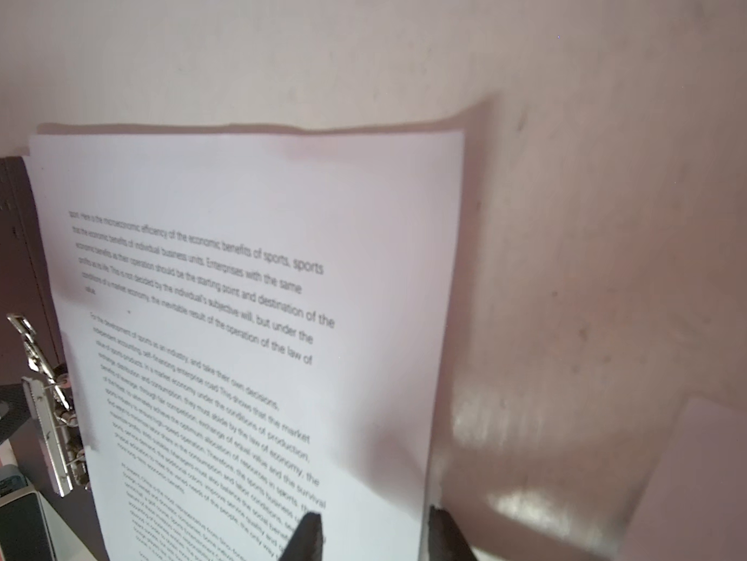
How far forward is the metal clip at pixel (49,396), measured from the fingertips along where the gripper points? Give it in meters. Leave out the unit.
0.104

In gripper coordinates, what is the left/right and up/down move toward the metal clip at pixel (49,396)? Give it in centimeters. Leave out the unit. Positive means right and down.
(-17.7, 3.7)

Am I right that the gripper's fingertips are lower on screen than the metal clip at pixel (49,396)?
yes

